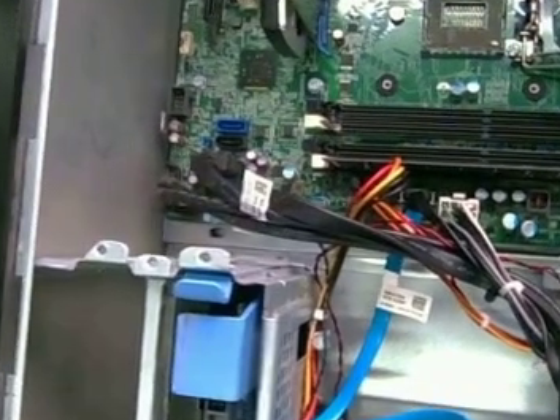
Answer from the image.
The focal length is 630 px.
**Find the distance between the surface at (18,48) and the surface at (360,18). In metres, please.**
0.192 m

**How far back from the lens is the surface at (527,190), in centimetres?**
30.9 cm

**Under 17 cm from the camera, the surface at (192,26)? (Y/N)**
N

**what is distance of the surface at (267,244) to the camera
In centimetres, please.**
35.1 cm

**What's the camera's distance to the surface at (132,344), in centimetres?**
33.5 cm

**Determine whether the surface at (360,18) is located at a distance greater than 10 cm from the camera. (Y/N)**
Y

